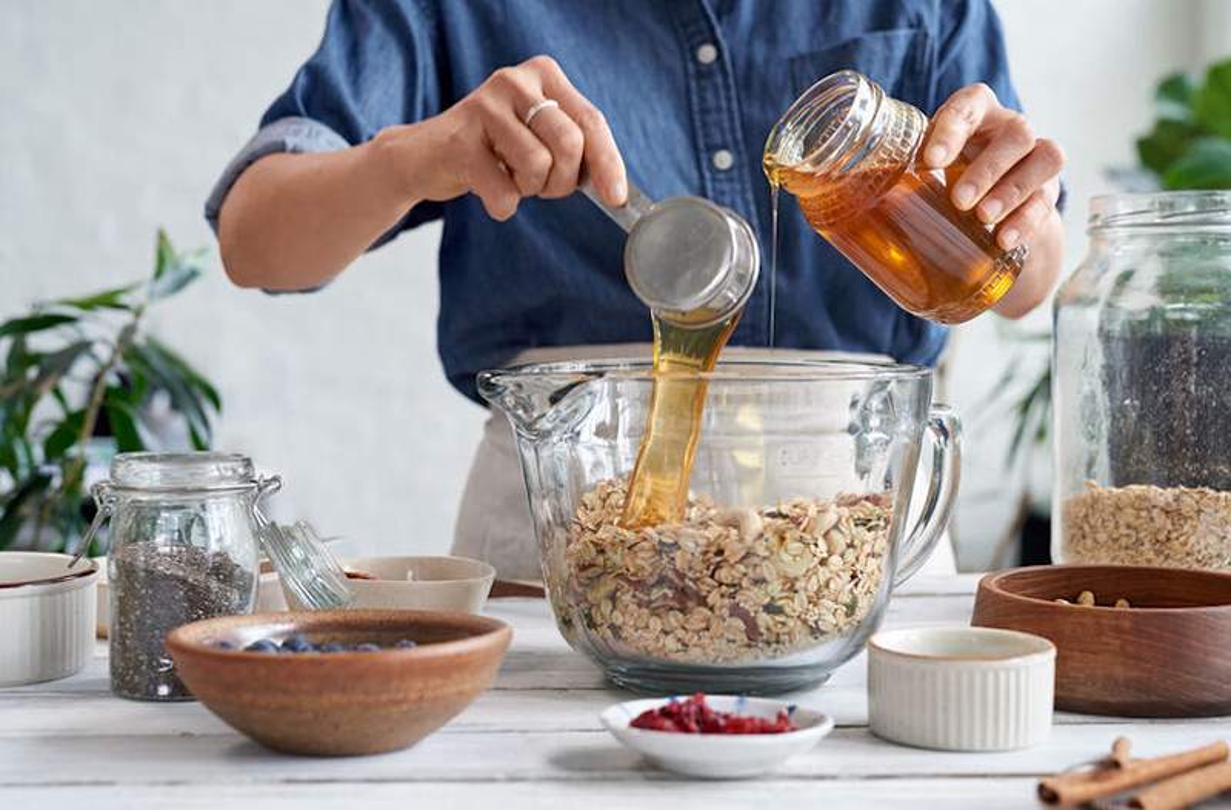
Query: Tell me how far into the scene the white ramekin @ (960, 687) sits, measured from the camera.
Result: I'd say 1.09 m.
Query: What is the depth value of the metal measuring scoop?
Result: Around 1.23 m.
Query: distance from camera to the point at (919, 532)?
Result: Looks like 1.27 m.
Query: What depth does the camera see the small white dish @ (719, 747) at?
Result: About 1.02 m.
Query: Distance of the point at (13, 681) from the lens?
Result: It's 1.22 m away.
